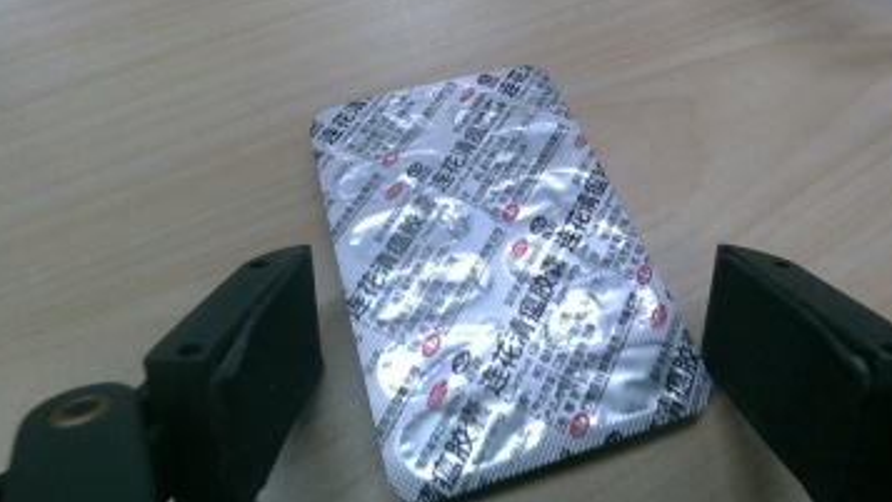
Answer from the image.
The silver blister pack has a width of 5.7 centimeters.
